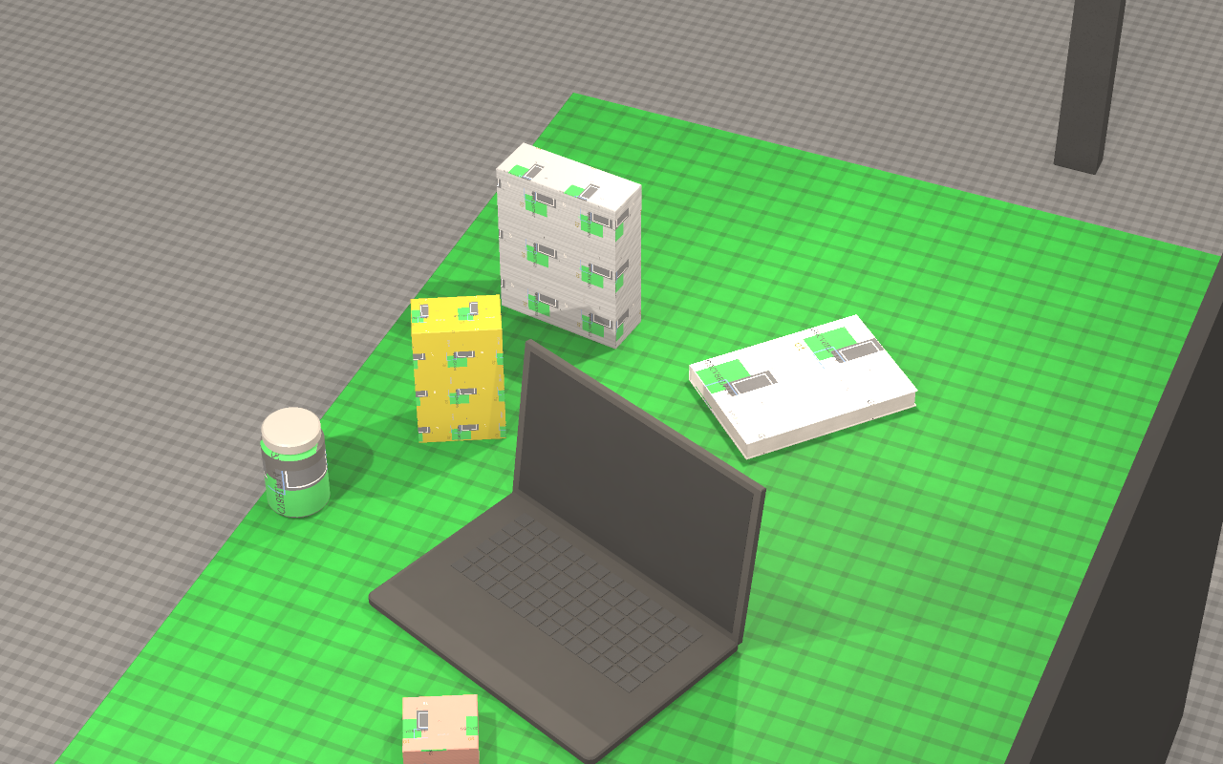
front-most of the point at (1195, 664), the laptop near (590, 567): the laptop near (590, 567)
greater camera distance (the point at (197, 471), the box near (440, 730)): the point at (197, 471)
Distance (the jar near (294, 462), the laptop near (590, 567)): 34 cm
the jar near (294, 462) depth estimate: 286 cm
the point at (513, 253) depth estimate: 313 cm
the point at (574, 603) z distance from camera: 281 cm
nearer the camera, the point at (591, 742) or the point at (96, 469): the point at (591, 742)
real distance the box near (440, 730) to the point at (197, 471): 161 cm
